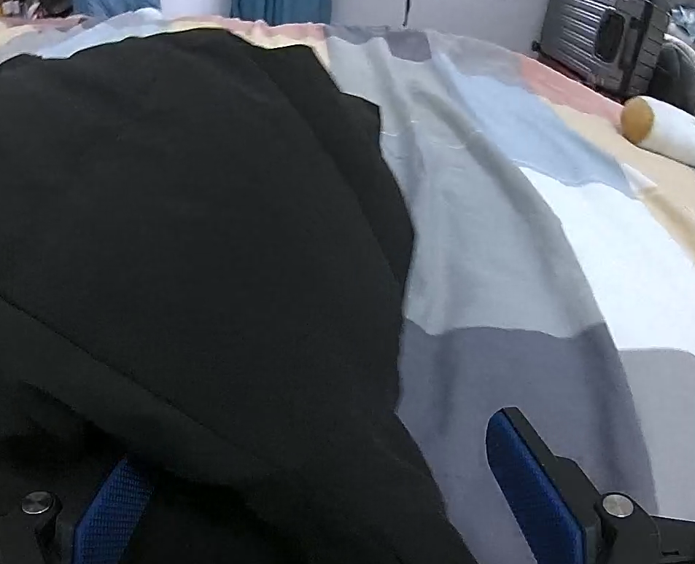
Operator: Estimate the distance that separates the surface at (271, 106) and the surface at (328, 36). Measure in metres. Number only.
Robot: 0.485
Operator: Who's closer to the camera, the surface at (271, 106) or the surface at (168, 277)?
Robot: surface at (168, 277)
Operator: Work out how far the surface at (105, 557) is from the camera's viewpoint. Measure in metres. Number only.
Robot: 0.066
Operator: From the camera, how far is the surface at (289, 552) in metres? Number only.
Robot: 0.093
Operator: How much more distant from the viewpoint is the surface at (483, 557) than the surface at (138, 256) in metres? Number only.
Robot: 0.038
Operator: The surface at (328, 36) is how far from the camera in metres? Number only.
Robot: 0.522
